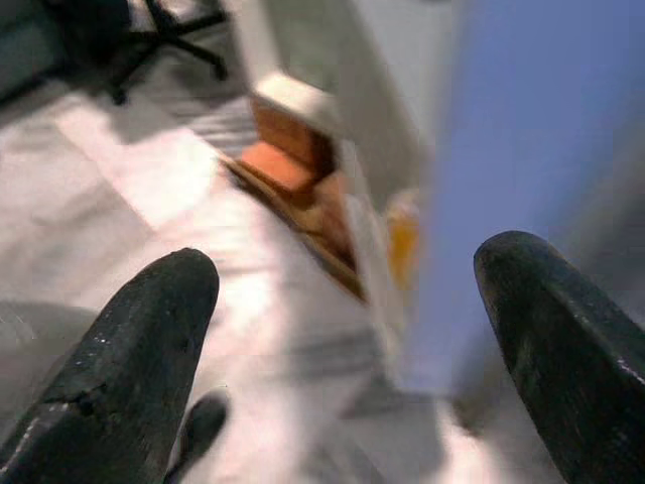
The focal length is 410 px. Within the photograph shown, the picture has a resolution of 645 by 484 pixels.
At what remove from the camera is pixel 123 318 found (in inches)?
2.70

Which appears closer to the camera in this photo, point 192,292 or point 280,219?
point 192,292

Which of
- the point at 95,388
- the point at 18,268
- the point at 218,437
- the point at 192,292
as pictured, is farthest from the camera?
the point at 18,268

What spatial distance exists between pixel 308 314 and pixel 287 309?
50 mm

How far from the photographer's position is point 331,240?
0.898 meters

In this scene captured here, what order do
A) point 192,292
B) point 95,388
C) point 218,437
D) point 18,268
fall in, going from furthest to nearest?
point 18,268 > point 218,437 > point 192,292 > point 95,388

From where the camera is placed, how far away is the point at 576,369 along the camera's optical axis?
65 millimetres

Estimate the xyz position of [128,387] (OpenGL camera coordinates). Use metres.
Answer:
(-0.029, -0.023, -0.062)

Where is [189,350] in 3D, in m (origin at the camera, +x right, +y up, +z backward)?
(-0.026, -0.023, -0.081)

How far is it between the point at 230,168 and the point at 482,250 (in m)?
1.089

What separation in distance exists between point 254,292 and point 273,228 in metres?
0.180

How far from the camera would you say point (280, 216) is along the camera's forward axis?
1.037 metres

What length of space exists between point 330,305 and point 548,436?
82.0 cm

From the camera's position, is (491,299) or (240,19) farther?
(240,19)

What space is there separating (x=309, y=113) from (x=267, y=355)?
52.8 cm

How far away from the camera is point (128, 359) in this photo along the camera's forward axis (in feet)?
0.207

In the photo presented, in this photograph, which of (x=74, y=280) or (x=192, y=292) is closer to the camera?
(x=192, y=292)

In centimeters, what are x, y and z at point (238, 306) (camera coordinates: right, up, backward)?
(-18.3, -15.7, -91.6)

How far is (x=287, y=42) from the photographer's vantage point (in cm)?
87.1

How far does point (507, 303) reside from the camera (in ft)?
0.280

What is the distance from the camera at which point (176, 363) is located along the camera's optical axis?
75 millimetres

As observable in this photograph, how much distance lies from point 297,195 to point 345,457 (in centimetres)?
56.7

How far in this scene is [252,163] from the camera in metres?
1.038
